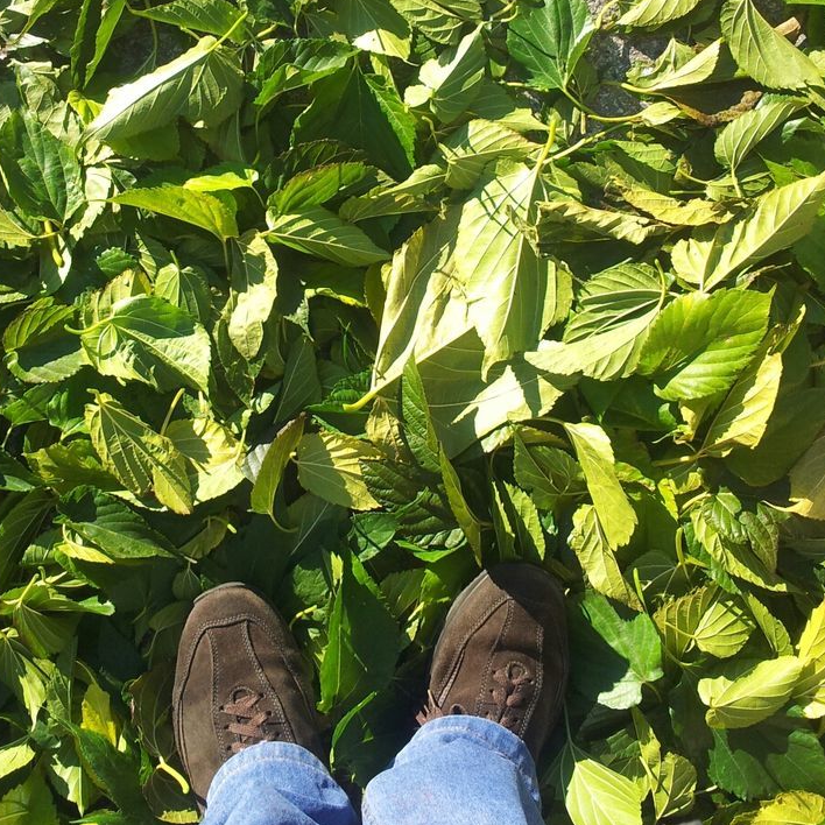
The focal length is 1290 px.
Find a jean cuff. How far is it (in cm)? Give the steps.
Location: (486, 738)
Endpoints: (430, 719), (535, 766)
Span in the image = √((535 - 430)² + (766 - 719)²) = 115 px
True span ≈ 8.4 cm
Depth = focal length × true span / span in the image = 1290 × 8.4 / 115 = 94.2 cm
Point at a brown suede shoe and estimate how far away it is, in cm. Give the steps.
Location: (238, 683)
Endpoints: (204, 802), (242, 586)
Span in the image = √((242 - 204)² + (802 - 586)²) = 219 px
True span ≈ 16.5 cm
Depth = focal length × true span / span in the image = 1290 × 16.5 / 219 = 97.2 cm
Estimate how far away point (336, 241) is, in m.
0.946
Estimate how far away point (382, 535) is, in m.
0.956
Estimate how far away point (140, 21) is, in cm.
101.1
